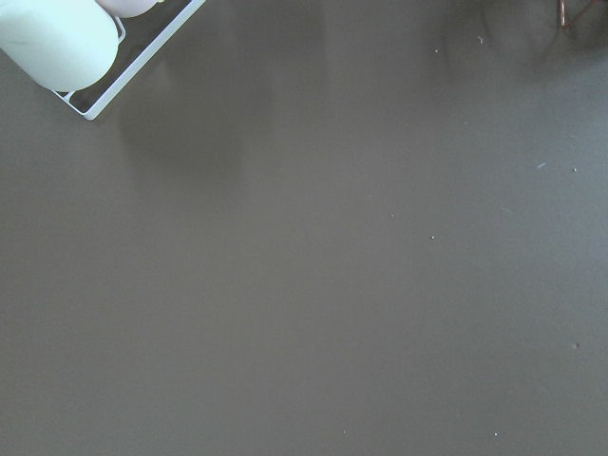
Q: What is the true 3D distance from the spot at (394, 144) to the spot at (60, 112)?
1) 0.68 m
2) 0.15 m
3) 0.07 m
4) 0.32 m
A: 4) 0.32 m
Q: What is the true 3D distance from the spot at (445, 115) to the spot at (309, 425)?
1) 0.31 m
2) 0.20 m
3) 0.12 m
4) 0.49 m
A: 1) 0.31 m
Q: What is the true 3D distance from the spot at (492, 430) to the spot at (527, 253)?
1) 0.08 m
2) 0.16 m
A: 2) 0.16 m
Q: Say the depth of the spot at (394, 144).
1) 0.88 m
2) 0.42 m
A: 2) 0.42 m
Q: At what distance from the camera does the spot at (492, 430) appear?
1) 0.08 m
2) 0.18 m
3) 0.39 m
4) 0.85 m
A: 3) 0.39 m
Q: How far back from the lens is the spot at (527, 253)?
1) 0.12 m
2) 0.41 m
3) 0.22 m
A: 2) 0.41 m
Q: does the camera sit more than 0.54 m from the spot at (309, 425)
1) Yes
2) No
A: 2) No
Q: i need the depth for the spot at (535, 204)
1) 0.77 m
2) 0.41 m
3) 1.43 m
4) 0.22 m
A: 2) 0.41 m
